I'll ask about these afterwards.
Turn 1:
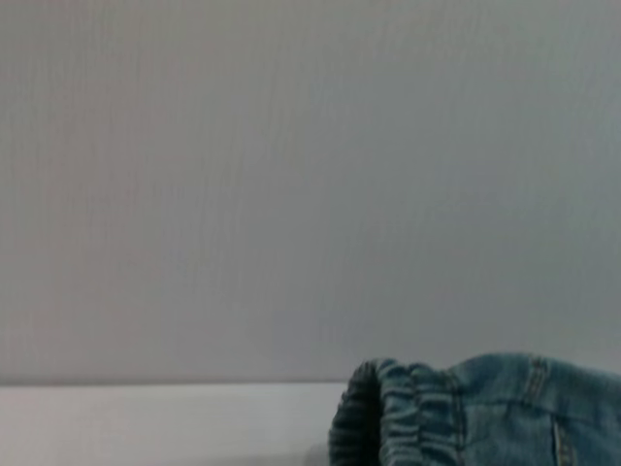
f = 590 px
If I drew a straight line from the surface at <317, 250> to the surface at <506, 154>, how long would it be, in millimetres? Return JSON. {"estimate_mm": 117}
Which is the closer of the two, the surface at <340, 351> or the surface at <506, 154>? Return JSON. {"estimate": "surface at <506, 154>"}
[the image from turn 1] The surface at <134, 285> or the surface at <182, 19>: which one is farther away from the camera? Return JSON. {"estimate": "surface at <134, 285>"}
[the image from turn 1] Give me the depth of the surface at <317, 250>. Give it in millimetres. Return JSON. {"estimate_mm": 334}
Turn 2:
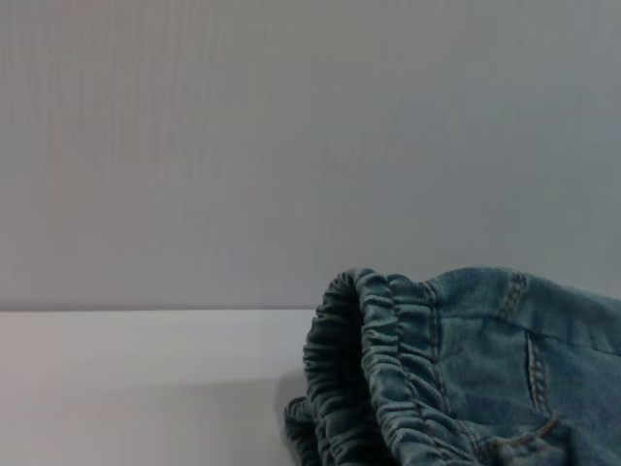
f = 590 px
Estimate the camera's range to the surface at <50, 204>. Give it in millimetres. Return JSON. {"estimate_mm": 293}
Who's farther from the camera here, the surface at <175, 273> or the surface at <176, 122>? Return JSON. {"estimate": "surface at <175, 273>"}
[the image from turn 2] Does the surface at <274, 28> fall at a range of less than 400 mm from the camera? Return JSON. {"estimate": true}
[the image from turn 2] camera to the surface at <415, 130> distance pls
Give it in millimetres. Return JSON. {"estimate_mm": 316}
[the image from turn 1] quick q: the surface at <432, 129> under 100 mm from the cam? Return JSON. {"estimate": false}
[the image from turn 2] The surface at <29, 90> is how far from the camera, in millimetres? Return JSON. {"estimate_mm": 261}
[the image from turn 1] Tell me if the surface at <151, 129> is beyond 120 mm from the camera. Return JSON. {"estimate": true}
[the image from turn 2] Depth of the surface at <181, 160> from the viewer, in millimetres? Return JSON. {"estimate_mm": 295}
